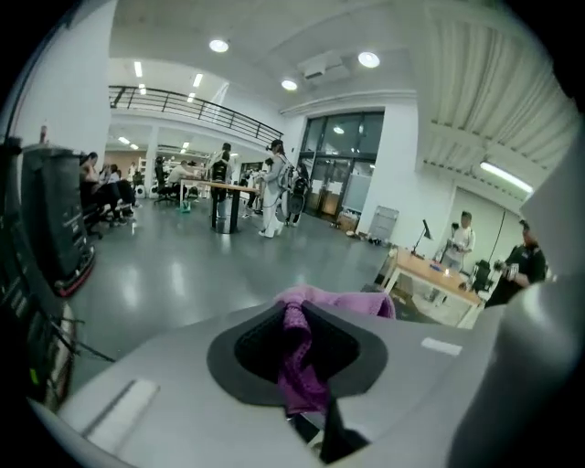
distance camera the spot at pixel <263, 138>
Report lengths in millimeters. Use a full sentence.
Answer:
The range from the camera to the spot at pixel <263, 138> is 4989 millimeters.
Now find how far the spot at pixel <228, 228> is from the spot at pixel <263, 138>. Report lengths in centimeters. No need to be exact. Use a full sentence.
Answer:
The real-world distance between the spot at pixel <263, 138> and the spot at pixel <228, 228> is approximately 477 centimeters.
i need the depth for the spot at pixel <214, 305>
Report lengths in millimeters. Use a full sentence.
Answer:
Relative to the camera, the spot at pixel <214, 305> sits at a depth of 867 millimeters.
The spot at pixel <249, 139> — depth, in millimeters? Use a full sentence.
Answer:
The camera is separated from the spot at pixel <249, 139> by 4625 millimeters.
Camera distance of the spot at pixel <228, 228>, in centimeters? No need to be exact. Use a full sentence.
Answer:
Relative to the camera, the spot at pixel <228, 228> sits at a depth of 217 centimeters.
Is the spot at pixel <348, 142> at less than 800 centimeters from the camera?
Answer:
yep
